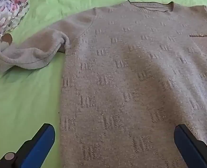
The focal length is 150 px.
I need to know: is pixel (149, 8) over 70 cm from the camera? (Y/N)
N
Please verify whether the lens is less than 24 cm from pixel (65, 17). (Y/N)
N
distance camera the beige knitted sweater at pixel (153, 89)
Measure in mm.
Its depth is about 212 mm.
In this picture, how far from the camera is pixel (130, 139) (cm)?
17.1 cm or so.
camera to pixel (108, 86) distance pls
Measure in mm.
Its depth is about 230 mm.
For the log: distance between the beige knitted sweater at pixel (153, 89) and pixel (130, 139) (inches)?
roughly 3.3 in
